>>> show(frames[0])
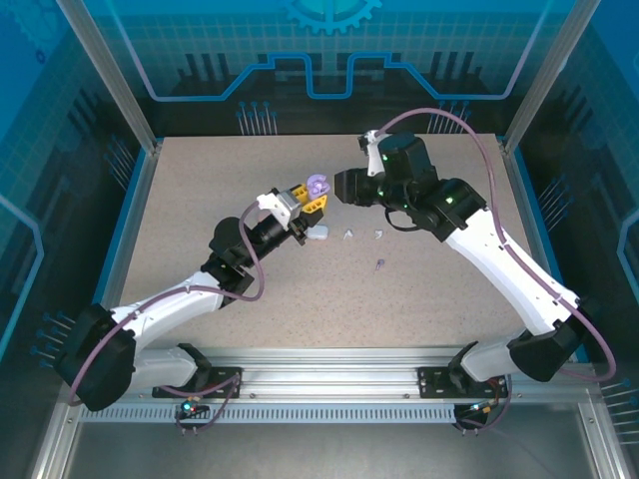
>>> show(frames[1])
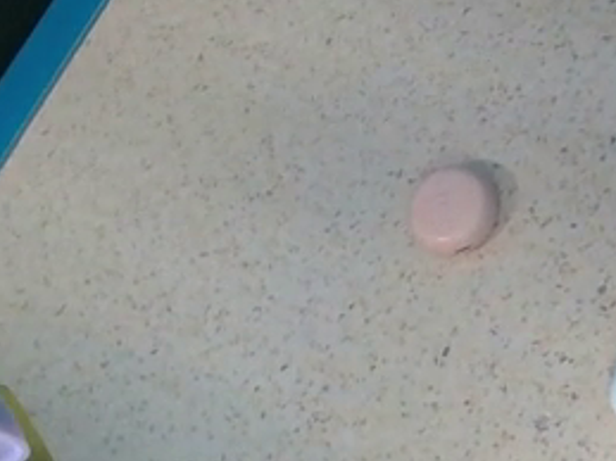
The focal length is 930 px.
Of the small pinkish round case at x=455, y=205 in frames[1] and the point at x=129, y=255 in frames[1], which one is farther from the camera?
the point at x=129, y=255 in frames[1]
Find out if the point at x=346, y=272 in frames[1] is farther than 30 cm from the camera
yep
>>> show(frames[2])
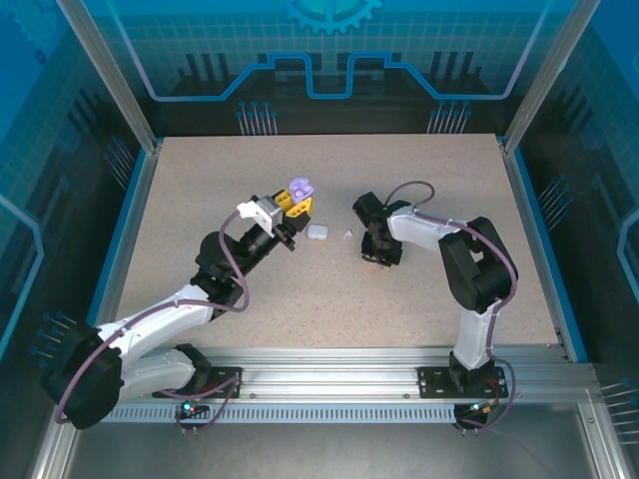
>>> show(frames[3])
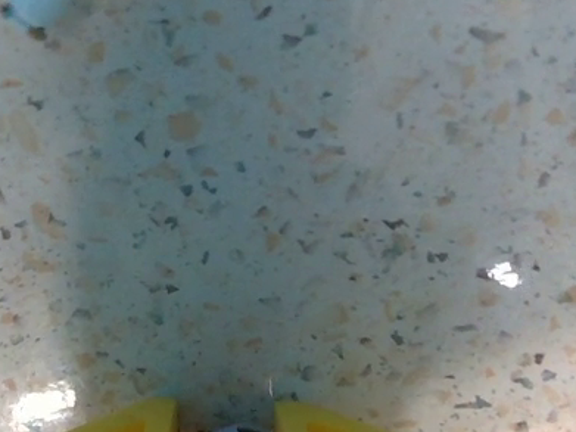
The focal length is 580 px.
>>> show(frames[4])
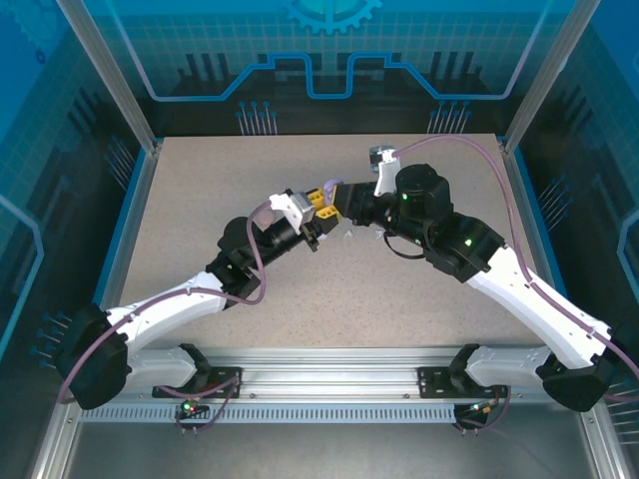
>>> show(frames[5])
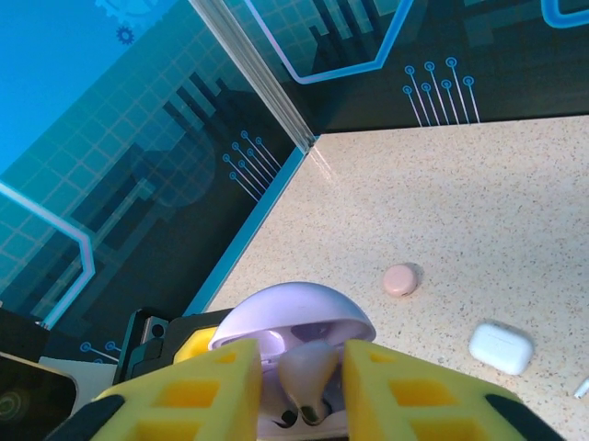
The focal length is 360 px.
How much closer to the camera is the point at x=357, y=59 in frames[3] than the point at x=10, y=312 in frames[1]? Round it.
57 cm
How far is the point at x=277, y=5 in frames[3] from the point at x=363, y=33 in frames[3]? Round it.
1 cm
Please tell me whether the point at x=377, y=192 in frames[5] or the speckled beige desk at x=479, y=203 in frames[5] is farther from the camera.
the point at x=377, y=192 in frames[5]
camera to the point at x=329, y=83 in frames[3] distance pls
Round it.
8 cm
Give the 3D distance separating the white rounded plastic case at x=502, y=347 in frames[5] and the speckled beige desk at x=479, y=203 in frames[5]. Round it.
23 cm
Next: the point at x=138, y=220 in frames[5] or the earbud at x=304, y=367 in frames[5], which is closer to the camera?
the earbud at x=304, y=367 in frames[5]
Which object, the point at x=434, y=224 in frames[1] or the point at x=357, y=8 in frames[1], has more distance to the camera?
the point at x=357, y=8 in frames[1]
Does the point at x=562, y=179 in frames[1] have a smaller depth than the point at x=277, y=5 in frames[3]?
nope
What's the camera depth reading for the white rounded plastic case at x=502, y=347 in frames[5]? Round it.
39 cm
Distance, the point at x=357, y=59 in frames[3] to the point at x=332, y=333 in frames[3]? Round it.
4 cm
